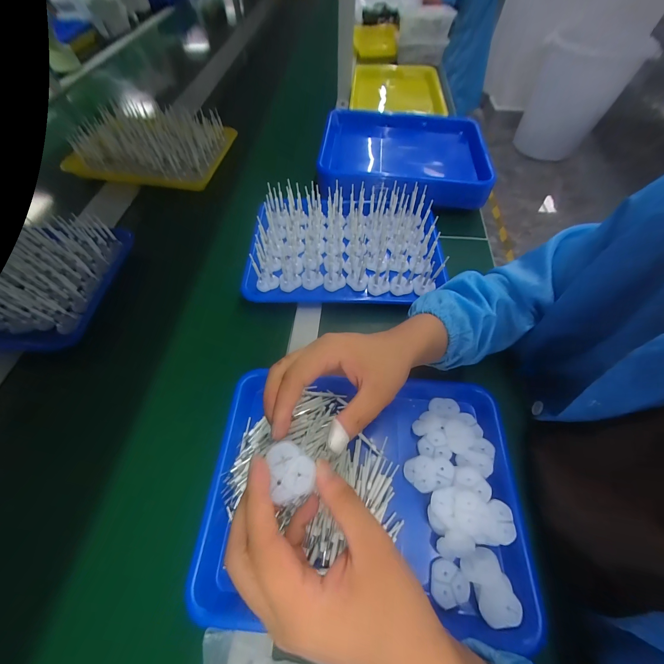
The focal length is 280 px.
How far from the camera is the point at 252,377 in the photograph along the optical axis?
0.370 meters

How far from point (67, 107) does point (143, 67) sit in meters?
0.464

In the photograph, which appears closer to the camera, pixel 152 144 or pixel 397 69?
pixel 152 144

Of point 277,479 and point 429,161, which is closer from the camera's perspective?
point 277,479

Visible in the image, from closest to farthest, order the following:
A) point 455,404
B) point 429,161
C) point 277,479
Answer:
point 277,479, point 455,404, point 429,161

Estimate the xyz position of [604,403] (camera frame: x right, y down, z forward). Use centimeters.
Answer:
(22.8, 6.0, 23.7)

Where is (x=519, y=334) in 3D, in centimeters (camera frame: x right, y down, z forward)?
(22.7, 0.3, 34.5)

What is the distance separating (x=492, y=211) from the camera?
1.623m

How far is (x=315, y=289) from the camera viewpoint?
471 mm

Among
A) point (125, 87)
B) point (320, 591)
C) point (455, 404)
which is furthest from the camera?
point (125, 87)

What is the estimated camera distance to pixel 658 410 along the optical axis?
8.24 inches

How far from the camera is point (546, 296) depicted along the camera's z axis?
1.033 feet

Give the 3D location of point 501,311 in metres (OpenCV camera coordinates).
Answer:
(0.201, -0.024, 0.336)

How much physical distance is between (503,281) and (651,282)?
0.438 feet

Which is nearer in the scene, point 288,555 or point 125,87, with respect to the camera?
point 288,555

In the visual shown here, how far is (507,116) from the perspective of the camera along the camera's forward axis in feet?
6.847

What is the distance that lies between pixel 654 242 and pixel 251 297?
0.429 meters

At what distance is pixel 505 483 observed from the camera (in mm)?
309

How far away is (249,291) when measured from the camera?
17.12 inches

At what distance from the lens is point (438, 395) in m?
0.377

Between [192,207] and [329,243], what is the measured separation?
0.378m

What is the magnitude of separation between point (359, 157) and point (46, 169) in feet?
3.461

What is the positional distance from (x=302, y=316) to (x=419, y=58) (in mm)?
1308
